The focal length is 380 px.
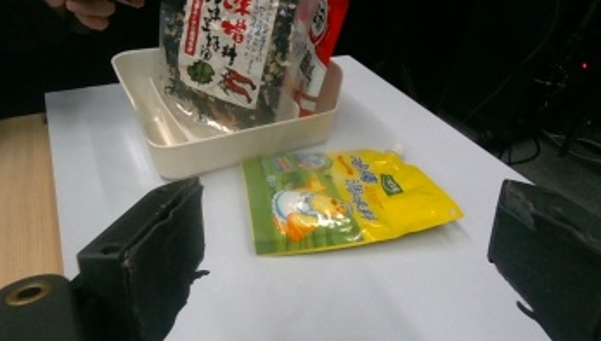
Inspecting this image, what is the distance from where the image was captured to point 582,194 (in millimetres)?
1465

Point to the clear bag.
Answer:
(239,47)

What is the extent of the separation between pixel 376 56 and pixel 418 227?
1.438m

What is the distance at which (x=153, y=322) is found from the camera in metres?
0.071

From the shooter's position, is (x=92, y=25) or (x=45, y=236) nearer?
(x=45, y=236)

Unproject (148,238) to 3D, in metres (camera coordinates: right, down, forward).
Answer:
(-0.028, 0.013, 0.070)

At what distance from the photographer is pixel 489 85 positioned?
1.446m

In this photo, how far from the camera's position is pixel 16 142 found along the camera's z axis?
0.465 metres

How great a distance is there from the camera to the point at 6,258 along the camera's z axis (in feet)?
1.094

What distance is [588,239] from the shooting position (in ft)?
0.212

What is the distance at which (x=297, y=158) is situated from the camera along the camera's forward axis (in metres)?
0.420

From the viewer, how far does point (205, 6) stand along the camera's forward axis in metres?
0.383

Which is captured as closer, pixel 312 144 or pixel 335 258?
pixel 335 258

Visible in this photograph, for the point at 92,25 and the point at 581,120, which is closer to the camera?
the point at 92,25

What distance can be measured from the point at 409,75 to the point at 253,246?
4.713 feet

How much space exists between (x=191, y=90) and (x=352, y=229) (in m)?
0.241

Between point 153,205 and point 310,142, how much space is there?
0.387 metres

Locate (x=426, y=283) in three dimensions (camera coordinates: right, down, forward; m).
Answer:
(0.111, 0.099, 0.323)

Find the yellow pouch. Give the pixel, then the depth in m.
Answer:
(345, 194), 0.379 m
